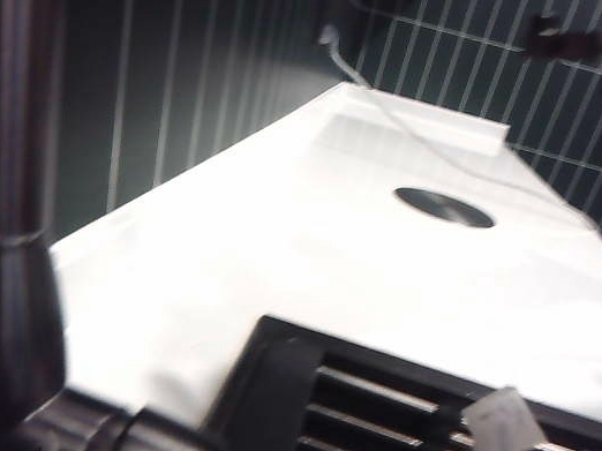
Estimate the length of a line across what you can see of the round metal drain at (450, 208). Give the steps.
Actual span ≈ 16.3 cm
Endpoints: (396, 191), (493, 223)
Span in pixels = √((493 − 396)² + (223 − 191)²) = 102 px
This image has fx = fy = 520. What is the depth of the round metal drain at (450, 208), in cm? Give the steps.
Depth = focal length × actual span ÷ span in pixels = 520 × 16.3 ÷ 102 = 83.1 cm
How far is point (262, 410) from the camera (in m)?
0.304
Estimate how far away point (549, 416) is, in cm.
37.6
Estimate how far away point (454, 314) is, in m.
0.501
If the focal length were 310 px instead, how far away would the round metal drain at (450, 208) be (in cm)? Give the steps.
Depth = focal length × actual span ÷ span in pixels = 310 × 16.3 ÷ 102 = 49.5 cm
